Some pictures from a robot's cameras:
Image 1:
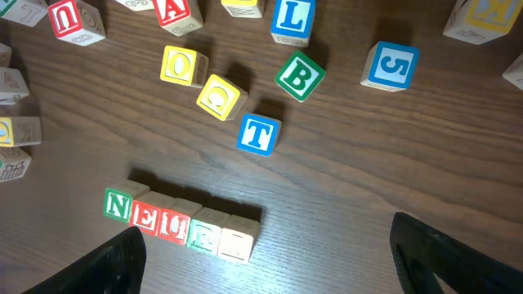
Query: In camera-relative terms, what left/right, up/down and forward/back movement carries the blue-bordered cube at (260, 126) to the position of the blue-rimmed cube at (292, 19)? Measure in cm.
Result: 2.5 to the right, 8.2 up, 1.5 back
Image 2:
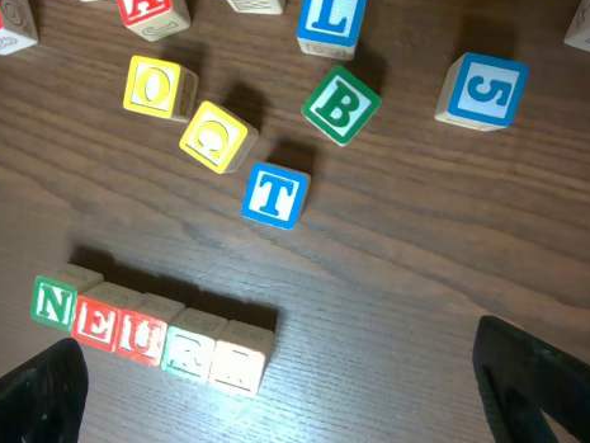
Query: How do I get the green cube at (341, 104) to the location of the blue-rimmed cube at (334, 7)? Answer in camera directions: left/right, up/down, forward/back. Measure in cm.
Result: 0.5 to the left, 4.7 up, 0.5 back
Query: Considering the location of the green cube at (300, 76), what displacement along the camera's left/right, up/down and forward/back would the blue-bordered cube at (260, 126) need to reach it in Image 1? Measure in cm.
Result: 3.1 to the right, 3.9 up, 1.1 back
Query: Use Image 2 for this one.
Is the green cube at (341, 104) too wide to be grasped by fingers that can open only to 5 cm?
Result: no
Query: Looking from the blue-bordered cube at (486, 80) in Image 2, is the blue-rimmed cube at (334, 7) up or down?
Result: up
